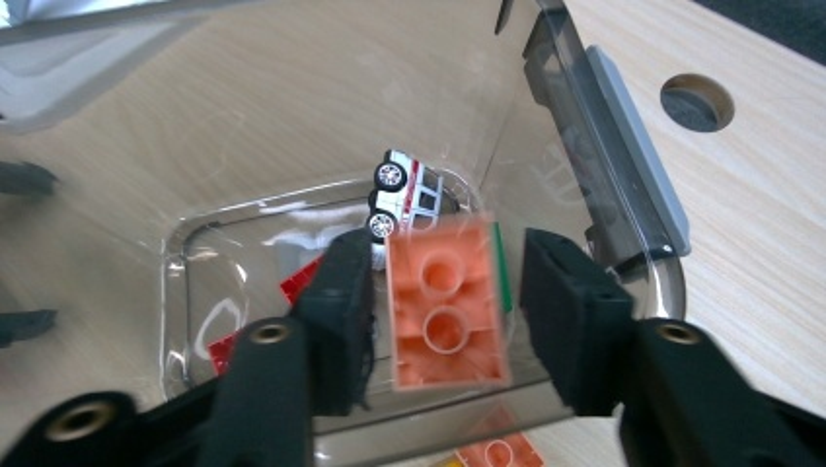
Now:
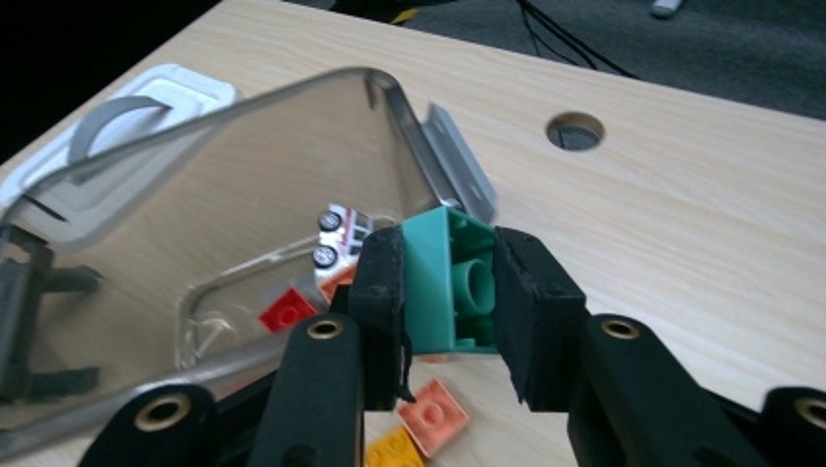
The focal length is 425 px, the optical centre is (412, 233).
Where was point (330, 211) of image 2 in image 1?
[391, 160]
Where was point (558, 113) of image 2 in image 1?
[679, 73]
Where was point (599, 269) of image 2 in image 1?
[703, 293]
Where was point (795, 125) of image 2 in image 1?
out of view
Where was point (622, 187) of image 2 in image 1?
[745, 192]
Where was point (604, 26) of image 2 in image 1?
out of view
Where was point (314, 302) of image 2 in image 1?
hidden
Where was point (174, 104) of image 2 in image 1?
out of view
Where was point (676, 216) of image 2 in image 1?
[805, 244]
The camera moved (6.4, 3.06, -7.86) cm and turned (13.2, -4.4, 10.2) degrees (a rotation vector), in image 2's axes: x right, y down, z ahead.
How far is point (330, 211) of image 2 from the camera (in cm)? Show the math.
Match in image 1: (391, 160)
Lens distortion: small
Corrected for the turn = (391, 160) rotated by (-13.2, 4.4, -10.2) degrees = (420, 260)
Parallax in x = 420 - 330 = 90 px
Pixels from centre = 420 - 412 = 8 px
Depth = (focal length × move right - pixels from centre × move ahead) / parallax = (425 × 6.4 - 8 × (-7.86)) / 90 = (2720 - (-62.88)) / 90 = 2782.88 / 90 = 30.9 cm
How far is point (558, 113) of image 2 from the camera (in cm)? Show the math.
Match in image 1: (679, 73)
Lens distortion: small
Corrected for the turn = (679, 73) rotated by (-13.2, 4.4, -10.2) degrees = (682, 127)
Parallax in x = 682 - 558 = 124 px
Pixels from centre = 682 - 412 = 270 px
Depth = (focal length × move right - pixels from centre × move ahead) / parallax = (425 × 6.4 - 270 × (-7.86)) / 124 = (2720 - (-2122.2)) / 124 = 4842.2 / 124 = 39.0 cm
